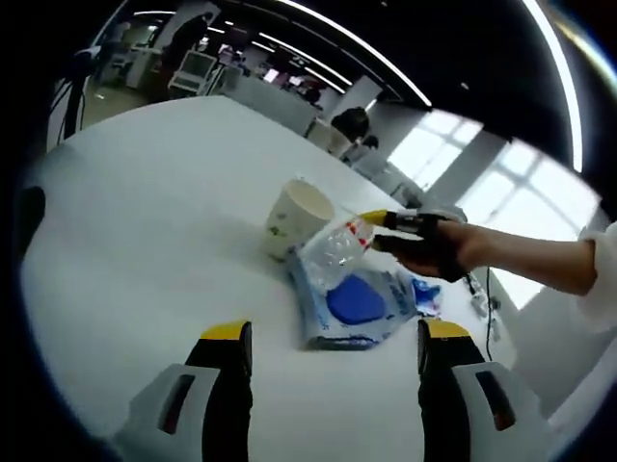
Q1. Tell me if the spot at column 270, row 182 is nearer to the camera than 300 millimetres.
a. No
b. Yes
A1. a. No

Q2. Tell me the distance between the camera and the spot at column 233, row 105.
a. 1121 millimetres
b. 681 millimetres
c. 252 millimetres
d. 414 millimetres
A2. b. 681 millimetres

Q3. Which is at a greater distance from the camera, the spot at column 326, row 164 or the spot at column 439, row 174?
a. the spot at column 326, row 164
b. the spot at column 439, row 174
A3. b. the spot at column 439, row 174

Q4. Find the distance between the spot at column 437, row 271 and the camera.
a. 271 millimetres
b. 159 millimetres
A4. a. 271 millimetres

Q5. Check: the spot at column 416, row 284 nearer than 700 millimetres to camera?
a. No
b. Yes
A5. b. Yes

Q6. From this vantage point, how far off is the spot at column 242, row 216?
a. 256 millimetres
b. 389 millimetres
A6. a. 256 millimetres

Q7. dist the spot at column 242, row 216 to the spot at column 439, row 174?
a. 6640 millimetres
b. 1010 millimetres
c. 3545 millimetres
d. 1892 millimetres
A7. c. 3545 millimetres

